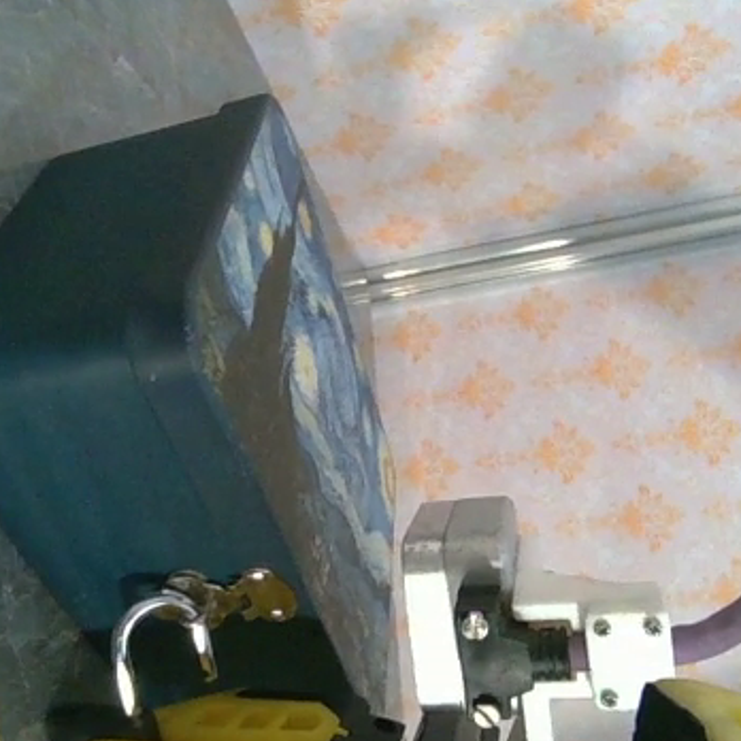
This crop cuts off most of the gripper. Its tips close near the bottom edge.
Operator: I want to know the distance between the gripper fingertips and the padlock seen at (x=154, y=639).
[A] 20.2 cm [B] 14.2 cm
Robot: B
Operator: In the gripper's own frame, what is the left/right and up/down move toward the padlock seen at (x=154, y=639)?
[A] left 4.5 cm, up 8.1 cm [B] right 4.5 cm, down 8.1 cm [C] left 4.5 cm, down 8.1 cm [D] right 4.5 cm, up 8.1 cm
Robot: C
